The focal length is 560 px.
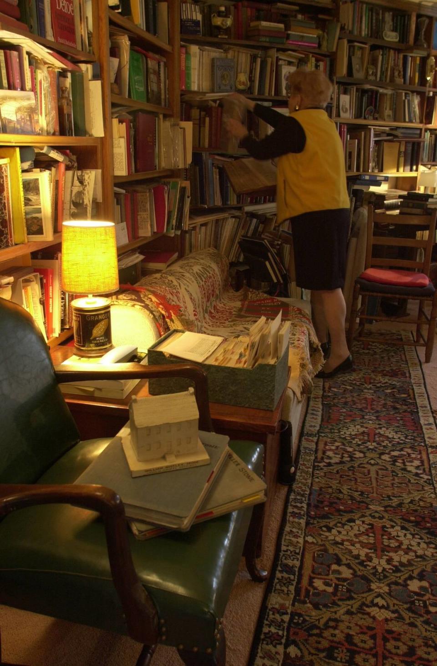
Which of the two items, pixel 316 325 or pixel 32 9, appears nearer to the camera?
pixel 32 9

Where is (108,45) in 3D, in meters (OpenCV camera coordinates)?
(-0.39, -1.03, 2.01)

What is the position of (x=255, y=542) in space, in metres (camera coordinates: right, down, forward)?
(0.11, 0.61, 1.64)

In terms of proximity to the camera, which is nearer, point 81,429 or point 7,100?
point 7,100

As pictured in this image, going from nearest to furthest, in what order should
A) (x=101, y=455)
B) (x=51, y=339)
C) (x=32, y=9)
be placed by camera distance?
(x=101, y=455)
(x=32, y=9)
(x=51, y=339)

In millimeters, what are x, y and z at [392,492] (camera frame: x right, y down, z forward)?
(670, 616, 2156)

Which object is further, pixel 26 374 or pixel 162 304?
pixel 162 304

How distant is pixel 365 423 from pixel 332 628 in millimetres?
1276

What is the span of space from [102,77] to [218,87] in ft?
5.48

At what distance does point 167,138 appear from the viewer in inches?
118

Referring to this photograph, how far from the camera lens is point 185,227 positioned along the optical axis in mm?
3182

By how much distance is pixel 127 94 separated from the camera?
2.43 meters

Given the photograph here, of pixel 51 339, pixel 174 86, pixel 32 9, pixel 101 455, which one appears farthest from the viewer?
pixel 174 86

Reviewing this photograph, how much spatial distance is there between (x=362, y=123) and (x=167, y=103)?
6.34 feet

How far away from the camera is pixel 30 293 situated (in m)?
1.74

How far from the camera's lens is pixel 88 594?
1084 millimetres

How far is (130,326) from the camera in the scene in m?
2.04

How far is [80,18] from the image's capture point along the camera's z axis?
189 centimetres

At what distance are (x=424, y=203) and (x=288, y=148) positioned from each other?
189cm

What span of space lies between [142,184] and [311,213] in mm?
871

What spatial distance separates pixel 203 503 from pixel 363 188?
3962mm

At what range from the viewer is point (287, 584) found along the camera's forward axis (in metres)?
1.69

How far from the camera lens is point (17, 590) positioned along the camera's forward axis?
113 cm
